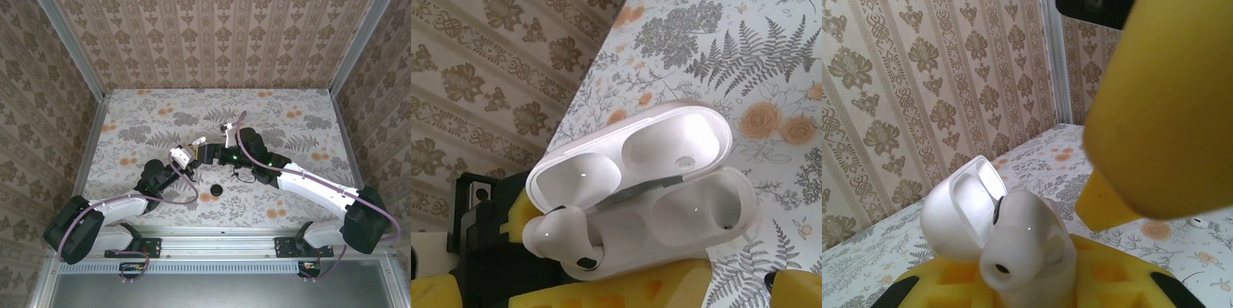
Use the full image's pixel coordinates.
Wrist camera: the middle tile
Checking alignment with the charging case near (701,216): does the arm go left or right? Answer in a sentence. To reach the charging case near (701,216), the hand has to go right.
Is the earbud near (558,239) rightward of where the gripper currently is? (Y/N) N
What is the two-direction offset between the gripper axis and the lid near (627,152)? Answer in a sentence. The planar move that aligns the end effector with the lid near (627,152) is 0.3 centimetres to the right and 3.0 centimetres up.
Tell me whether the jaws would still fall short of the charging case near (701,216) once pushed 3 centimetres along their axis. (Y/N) N
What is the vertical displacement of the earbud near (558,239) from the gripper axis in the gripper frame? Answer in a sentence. For the arm to point straight at the earbud near (558,239), its up/down shift in the gripper's own frame is 0.8 centimetres up.
